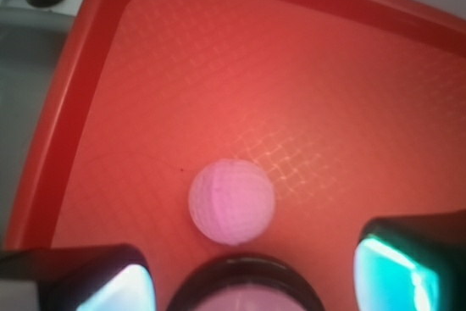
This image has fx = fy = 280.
Q: Measured side to side, is the ball located at (232, 193) larger than 60 mm?
A: no
Q: What depth would a depth sensor at the camera report for the ball located at (232, 193)? No need to be exact. Reply in plain English.
A: 125 mm or so.
